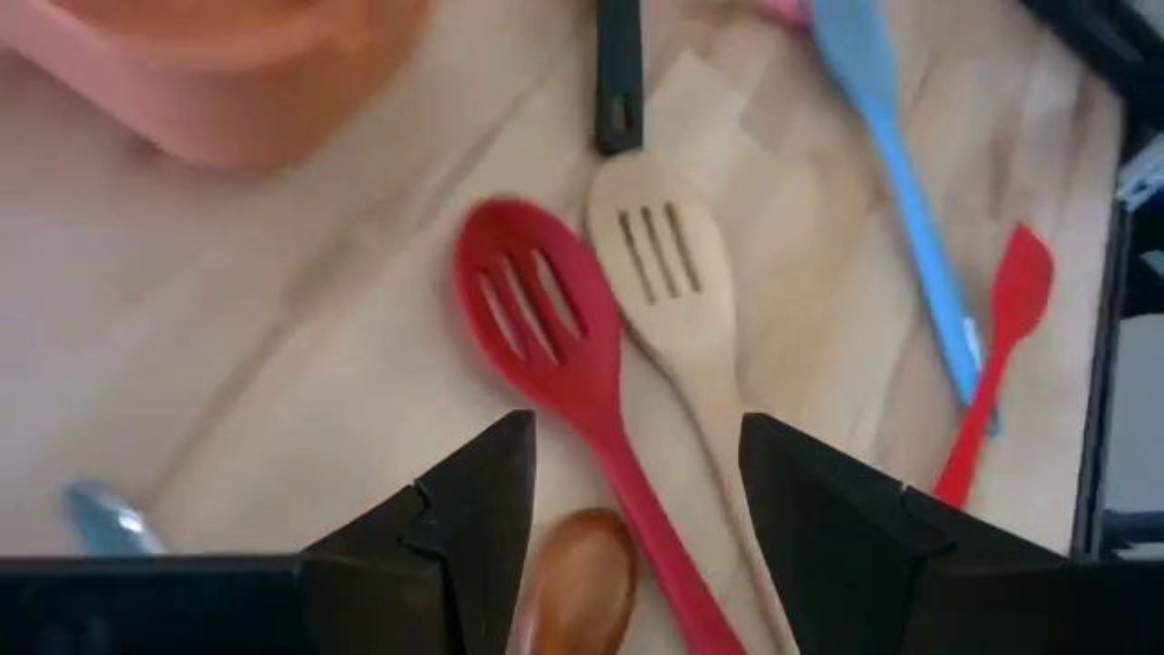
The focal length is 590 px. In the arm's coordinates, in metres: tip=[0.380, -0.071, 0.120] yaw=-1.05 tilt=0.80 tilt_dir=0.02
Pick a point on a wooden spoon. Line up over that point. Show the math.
Wooden spoon: at (579, 583)
Spot straight below the gripper: (476, 483)
Gap right in the picture ~ 0.034 m
Gap up in the picture ~ -0.032 m
Picture right, in the arm's axes = (cos(yaw), sin(yaw)) = (cos(-1.05), sin(-1.05)) = (0.498, -0.867)
Picture up, in the arm's axes = (-sin(yaw), cos(yaw)) = (0.867, 0.498)
Move = gap right * picture right + gap up * picture up = 0.034 * (0.498, -0.867) + (-0.032) * (0.867, 0.498) = (-0.011, -0.045) m
New position = tip + move = (0.380, -0.071) + (-0.011, -0.045) = (0.369, -0.116) m
Distance to move = sqrt((-0.011)**2 + (-0.045)**2) = 0.046 m
Already lined up (within 0.02 m)? 0.046 >= 0.02, so no
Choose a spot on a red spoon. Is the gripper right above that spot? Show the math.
Red spoon: at (541, 322)
Spot straight below the gripper: (476, 483)
Gap right in the picture ~ 0.019 m
Gap up in the picture ~ 0.059 m
Picture right, in the arm's axes = (cos(yaw), sin(yaw)) = (cos(-1.05), sin(-1.05)) = (0.498, -0.867)
Picture up, in the arm's axes = (-sin(yaw), cos(yaw)) = (0.867, 0.498)
Move = gap right * picture right + gap up * picture up = 0.019 * (0.498, -0.867) + 0.059 * (0.867, 0.498) = (0.061, 0.013) m
New position = tip + move = (0.380, -0.071) + (0.061, 0.013) = (0.441, -0.058) m
Distance to move = sqrt(0.061**2 + 0.013**2) = 0.062 m
Lined up (within 0.02 m)? 0.062 >= 0.02, so no
